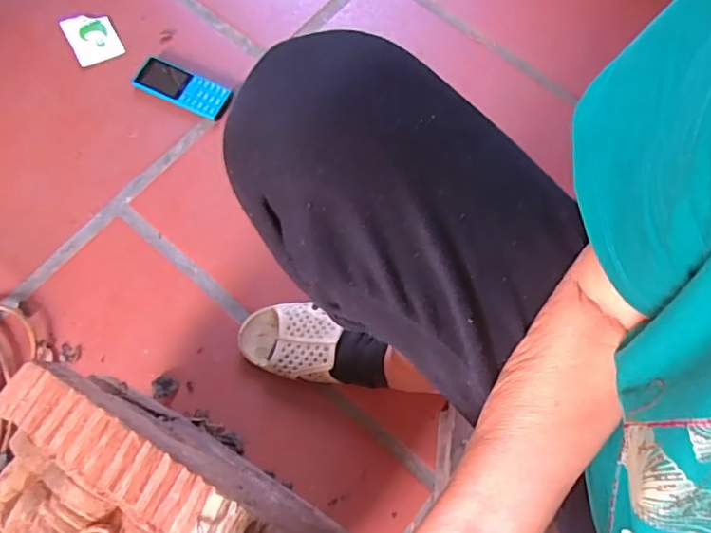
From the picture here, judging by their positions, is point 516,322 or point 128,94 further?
point 128,94

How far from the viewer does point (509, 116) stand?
795 millimetres

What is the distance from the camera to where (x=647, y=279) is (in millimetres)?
253

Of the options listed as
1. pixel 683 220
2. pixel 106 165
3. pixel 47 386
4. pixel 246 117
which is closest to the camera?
pixel 683 220

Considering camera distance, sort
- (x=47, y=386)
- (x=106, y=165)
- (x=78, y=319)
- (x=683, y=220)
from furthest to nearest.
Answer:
(x=106, y=165)
(x=78, y=319)
(x=47, y=386)
(x=683, y=220)

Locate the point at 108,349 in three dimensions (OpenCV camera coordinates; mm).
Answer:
(-281, 95, 623)

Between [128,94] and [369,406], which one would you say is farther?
[128,94]

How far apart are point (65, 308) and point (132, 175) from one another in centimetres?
18.4

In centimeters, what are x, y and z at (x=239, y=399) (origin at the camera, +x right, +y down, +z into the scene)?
(-13.0, 15.0, 61.3)

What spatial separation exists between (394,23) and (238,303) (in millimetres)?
466

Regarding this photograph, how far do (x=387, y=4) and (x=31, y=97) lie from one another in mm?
508

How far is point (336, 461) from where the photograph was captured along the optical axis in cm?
59.6

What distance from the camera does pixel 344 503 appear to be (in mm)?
585

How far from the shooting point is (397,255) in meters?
0.270

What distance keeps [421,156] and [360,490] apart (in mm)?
450

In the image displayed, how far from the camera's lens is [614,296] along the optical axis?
0.955 feet

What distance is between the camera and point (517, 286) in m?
0.312

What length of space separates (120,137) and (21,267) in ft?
0.657

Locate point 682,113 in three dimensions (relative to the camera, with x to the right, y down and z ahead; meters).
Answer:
(0.126, -0.059, 0.210)

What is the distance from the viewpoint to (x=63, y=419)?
38.9cm

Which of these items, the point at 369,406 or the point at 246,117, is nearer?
the point at 246,117

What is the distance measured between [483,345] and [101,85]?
0.648m

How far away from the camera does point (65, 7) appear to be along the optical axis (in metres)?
0.744
